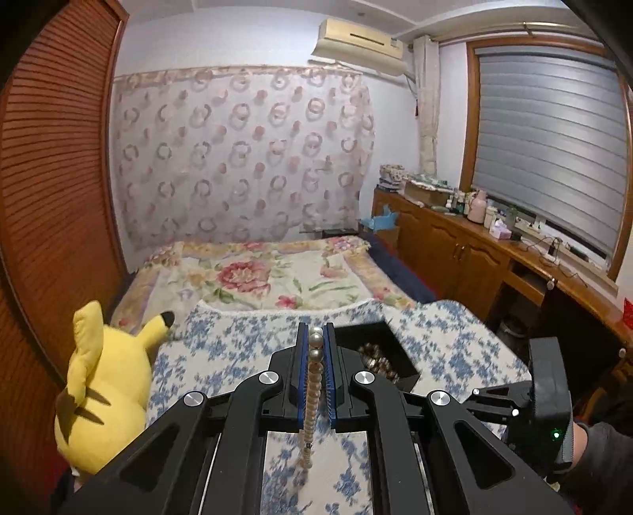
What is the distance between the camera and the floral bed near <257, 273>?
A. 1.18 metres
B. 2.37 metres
A.
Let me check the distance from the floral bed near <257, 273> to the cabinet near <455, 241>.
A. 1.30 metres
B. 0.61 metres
A.
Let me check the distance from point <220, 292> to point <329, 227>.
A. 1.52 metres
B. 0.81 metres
A.
